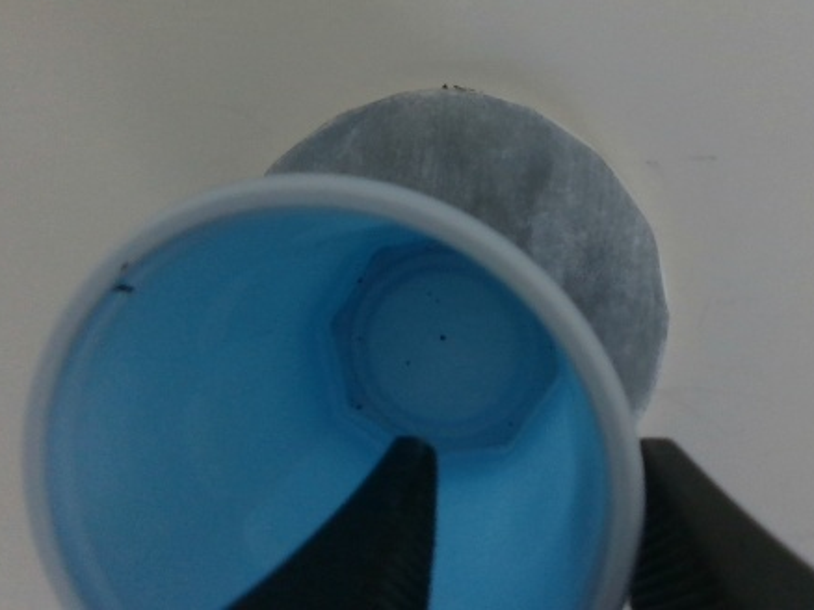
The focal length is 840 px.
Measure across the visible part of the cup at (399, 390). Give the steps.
Actual span ≈ 12.6 cm
Opposite edges: (36, 389), (621, 392)
Apparent span = √((621 - 36)² + (392 - 389)²) = 585 px
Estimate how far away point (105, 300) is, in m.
0.176
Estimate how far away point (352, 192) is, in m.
0.163
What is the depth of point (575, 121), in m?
0.160
